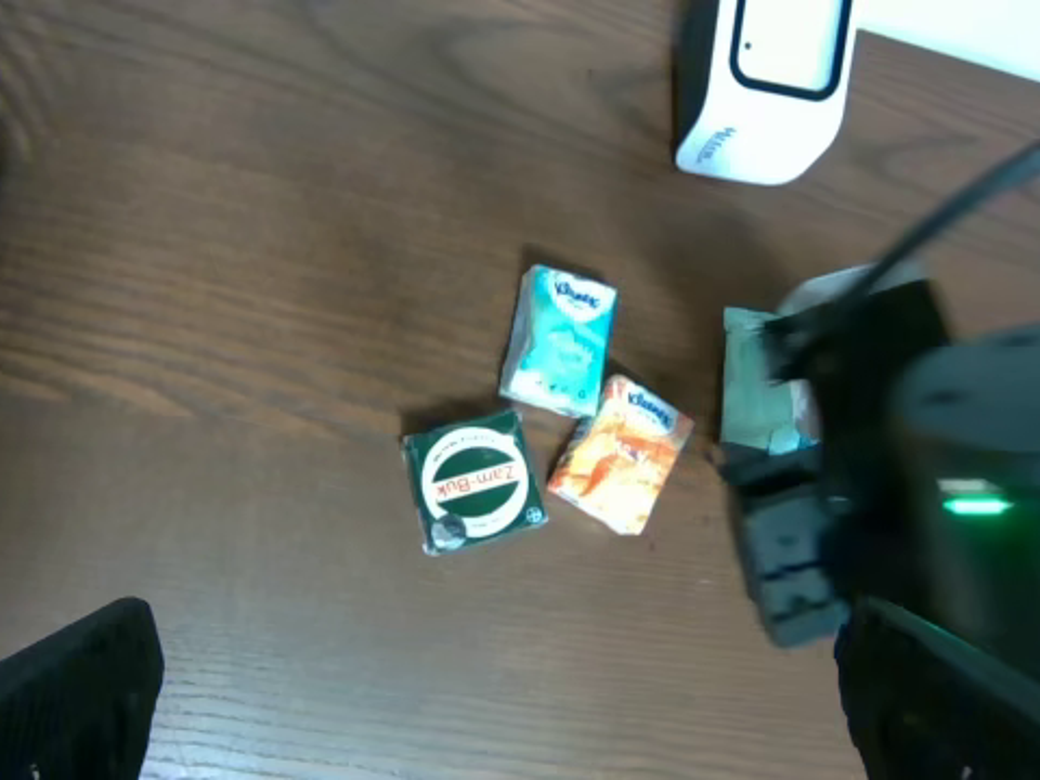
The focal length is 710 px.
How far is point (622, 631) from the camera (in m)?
0.389
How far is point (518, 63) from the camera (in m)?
0.443
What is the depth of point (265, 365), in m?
0.374
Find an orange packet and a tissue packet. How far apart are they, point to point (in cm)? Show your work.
Orange packet: pixel (609, 475), depth ≈ 37.3 cm
Tissue packet: pixel (562, 326), depth ≈ 37.9 cm
Gap across the image ≈ 8.3 cm
Depth gap = 37.9 − 37.3 = 0.6 cm
Distance = √(gap across the image² + depth gap²) = √(8.3² + 0.6²) = 8.3 cm
